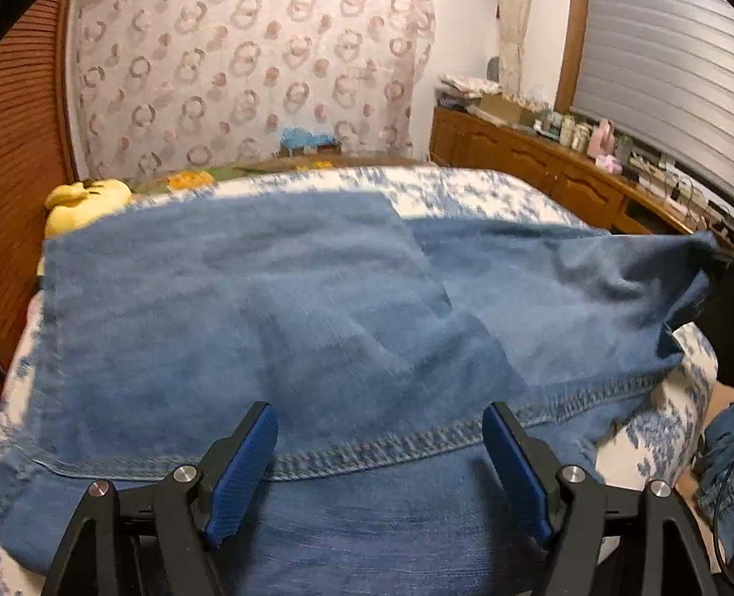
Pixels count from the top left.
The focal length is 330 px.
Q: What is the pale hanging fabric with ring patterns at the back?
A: Curtain
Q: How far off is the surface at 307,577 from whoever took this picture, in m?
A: 0.07
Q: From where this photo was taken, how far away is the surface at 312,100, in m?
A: 1.71
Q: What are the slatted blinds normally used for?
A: Blocking light and giving privacy
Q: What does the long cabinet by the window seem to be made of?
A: It seems to be made of brown wood.
